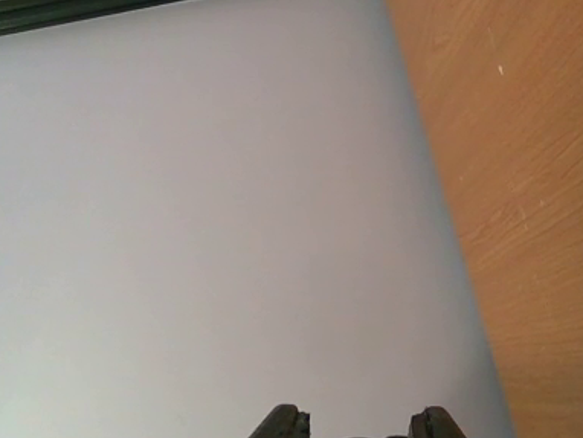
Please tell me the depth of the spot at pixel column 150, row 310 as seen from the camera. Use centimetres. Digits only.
69.1
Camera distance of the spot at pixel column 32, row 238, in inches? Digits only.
28.1
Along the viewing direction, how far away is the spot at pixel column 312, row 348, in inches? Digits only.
26.6
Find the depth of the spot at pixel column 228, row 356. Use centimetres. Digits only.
67.7
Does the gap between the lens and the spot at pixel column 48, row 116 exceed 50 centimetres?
Yes
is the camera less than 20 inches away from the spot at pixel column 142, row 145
No
